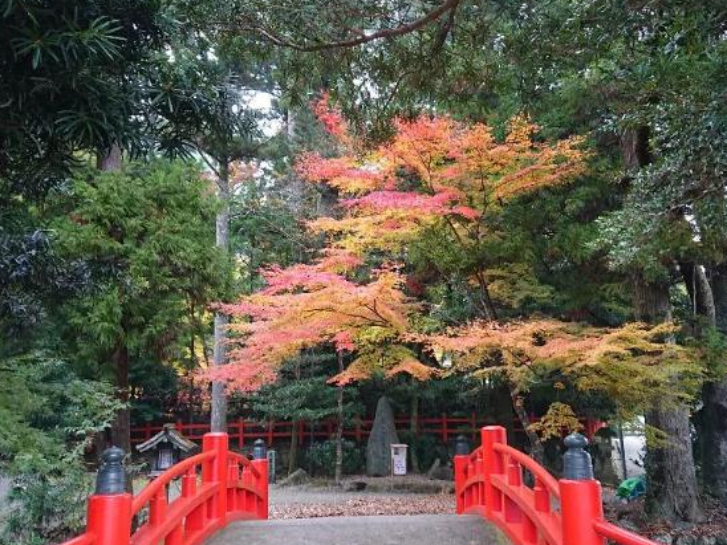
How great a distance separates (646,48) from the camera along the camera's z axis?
5014 mm

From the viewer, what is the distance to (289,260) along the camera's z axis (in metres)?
17.5

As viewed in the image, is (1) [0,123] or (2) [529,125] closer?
(1) [0,123]

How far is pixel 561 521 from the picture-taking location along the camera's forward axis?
335 centimetres

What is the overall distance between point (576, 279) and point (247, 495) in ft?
22.2

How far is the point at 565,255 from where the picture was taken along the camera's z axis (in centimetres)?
1017

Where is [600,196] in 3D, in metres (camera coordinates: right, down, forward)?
(3.83, -1.22, 10.10)

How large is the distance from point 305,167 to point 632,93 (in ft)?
29.2

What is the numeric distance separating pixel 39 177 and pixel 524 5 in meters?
4.28

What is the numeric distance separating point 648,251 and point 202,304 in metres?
6.83

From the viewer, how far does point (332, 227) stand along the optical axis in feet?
31.2

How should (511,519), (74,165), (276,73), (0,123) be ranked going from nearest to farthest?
(0,123) → (74,165) → (511,519) → (276,73)

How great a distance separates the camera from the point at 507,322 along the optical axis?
9.26 meters

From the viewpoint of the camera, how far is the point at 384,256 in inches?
511

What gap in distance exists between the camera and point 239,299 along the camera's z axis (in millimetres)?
12950

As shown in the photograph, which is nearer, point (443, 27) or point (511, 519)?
point (511, 519)

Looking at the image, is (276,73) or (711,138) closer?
(711,138)

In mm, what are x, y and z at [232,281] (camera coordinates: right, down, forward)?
(-2247, 160, 10887)

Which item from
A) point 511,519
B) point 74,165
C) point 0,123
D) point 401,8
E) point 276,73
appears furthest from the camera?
point 276,73

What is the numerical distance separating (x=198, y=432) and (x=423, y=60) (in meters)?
15.3

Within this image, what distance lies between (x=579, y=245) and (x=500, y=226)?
4.09 ft

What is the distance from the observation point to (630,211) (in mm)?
5685

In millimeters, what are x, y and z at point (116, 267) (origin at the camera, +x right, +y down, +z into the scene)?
(-2243, -48, 5759)
